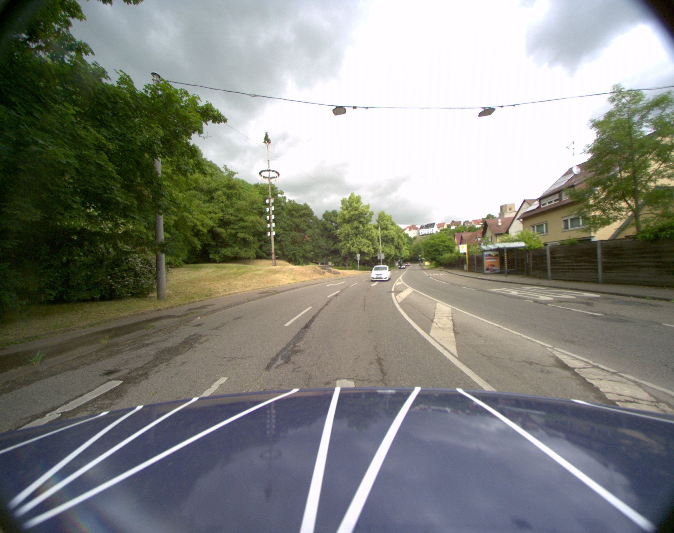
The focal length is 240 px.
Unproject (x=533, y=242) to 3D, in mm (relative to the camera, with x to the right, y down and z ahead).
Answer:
(15291, -2074, 18522)

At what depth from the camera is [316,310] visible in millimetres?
9151

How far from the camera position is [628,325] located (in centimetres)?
594

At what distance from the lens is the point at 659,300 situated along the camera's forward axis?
7.73 meters

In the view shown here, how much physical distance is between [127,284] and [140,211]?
486 centimetres

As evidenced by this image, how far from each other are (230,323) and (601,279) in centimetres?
1644

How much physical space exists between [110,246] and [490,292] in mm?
16116

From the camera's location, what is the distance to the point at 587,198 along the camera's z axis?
11669mm

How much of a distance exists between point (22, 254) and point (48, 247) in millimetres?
1248

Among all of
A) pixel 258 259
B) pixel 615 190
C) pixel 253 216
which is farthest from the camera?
pixel 258 259

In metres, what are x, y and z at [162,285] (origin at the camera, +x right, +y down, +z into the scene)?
(-7.48, 0.68, 10.08)

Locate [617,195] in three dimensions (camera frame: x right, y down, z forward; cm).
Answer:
(1306, -342, 1107)

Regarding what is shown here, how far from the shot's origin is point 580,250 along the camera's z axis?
40.6 feet

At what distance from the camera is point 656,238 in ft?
29.8

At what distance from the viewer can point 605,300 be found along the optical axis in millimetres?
8728

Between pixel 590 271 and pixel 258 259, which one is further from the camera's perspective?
pixel 258 259

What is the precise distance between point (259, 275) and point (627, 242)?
2368 centimetres

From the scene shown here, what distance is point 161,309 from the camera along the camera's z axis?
9236 millimetres

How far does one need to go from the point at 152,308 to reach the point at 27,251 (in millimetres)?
3914

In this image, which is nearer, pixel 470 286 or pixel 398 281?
pixel 470 286

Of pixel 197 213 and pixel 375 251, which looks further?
pixel 375 251

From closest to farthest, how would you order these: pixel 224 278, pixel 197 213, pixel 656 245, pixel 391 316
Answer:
pixel 391 316, pixel 656 245, pixel 224 278, pixel 197 213

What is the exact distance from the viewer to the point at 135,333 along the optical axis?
622 cm
